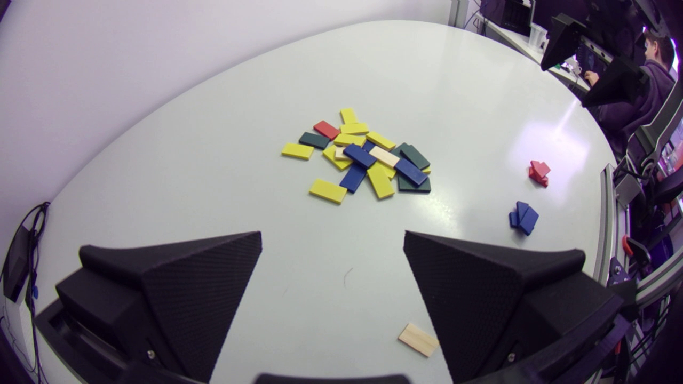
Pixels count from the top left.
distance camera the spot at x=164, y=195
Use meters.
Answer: Its depth is about 0.305 meters.
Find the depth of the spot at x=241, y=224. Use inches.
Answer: That's 10.8 inches.
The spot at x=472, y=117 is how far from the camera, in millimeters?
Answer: 387 millimeters or so.
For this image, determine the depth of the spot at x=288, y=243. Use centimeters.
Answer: Estimated at 25.8 centimeters.
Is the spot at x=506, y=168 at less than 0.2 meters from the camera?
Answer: No
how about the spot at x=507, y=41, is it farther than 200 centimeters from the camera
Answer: No
